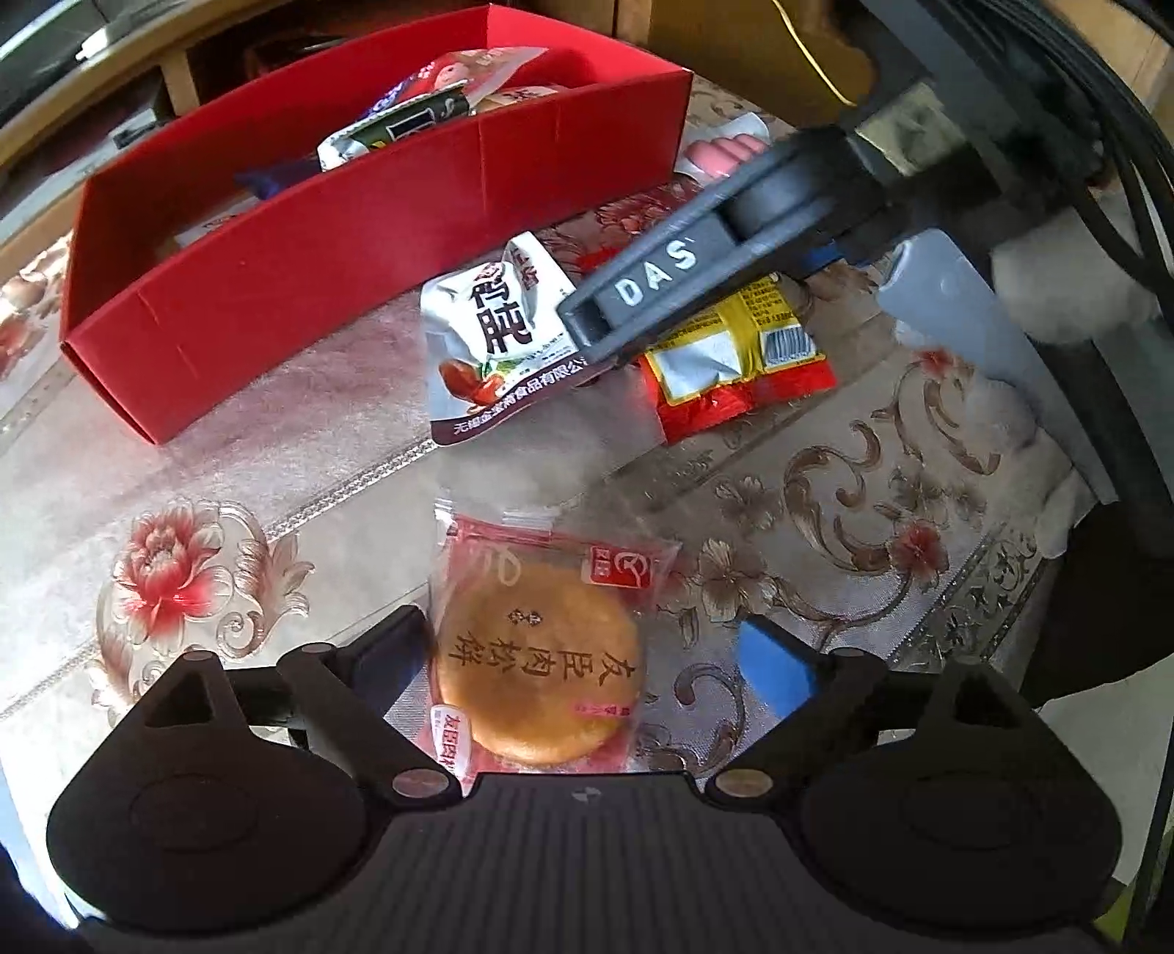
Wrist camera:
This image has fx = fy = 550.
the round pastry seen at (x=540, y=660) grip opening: 5.2 cm
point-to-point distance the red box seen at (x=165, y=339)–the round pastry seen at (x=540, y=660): 16.6 cm
